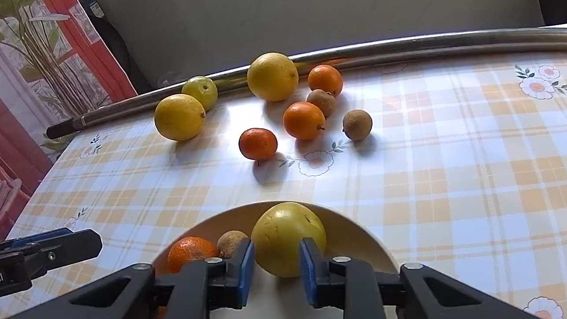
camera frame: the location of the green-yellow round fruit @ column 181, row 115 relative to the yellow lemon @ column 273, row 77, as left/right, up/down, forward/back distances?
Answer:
10.5 cm left / 3.7 cm down / 1.6 cm forward
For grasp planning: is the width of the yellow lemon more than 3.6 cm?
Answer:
yes
